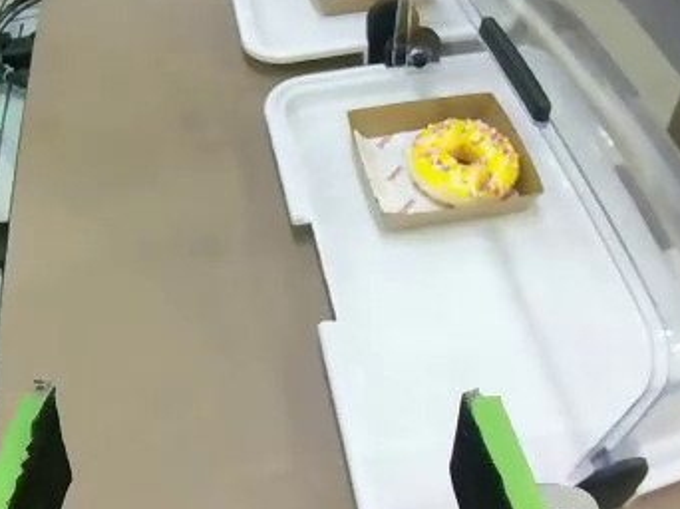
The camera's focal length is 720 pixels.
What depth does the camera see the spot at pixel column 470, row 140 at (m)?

It's roughly 0.622 m from the lens.

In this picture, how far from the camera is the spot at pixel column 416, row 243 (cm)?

Maybe 59.1 cm.

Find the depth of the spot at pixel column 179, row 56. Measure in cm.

I'd estimate 75.2 cm.

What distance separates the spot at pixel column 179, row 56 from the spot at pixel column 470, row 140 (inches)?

Roughly 13.3 in.

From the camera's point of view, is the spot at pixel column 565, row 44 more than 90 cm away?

No.

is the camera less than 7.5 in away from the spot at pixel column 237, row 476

No.

